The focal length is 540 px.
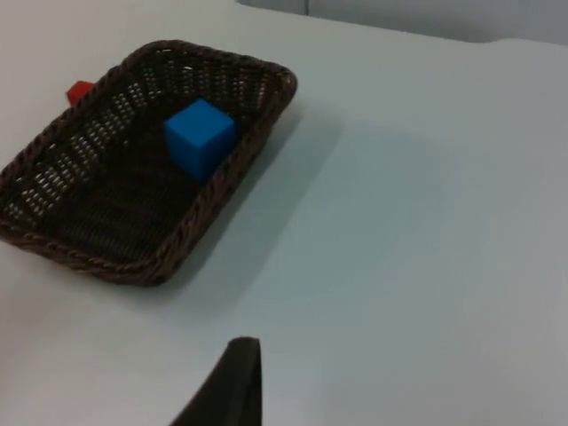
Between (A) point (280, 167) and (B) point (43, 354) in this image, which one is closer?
(B) point (43, 354)

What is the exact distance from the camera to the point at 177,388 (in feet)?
1.349

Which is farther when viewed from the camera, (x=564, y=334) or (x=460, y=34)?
(x=460, y=34)

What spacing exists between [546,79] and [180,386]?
53.5cm

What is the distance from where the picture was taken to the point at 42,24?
0.790 meters

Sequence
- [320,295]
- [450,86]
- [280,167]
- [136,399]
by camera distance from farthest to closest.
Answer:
[450,86] → [280,167] → [320,295] → [136,399]

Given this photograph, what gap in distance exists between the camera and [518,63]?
2.176 ft

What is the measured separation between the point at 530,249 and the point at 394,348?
160 mm

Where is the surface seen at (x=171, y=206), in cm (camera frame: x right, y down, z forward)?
(-10.8, -2.1, 52.7)

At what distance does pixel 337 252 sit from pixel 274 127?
7.53 inches

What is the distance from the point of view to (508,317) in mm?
435

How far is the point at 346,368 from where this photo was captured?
16.28 inches

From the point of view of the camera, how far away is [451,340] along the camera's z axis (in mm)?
424

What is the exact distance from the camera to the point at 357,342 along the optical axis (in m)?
0.428

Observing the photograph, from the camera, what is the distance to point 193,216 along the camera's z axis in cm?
43.9

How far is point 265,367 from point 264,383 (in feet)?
0.043

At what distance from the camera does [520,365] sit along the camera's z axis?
0.408 m

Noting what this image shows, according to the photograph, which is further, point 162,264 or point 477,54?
point 477,54

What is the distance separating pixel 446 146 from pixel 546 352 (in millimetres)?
241

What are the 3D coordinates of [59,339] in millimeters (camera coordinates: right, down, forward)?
(-183, 91, 446)

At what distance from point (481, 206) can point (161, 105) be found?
0.366m

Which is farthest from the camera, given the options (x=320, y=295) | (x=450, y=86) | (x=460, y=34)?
(x=460, y=34)

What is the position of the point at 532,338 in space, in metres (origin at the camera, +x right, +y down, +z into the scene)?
(0.192, 0.085, 0.422)
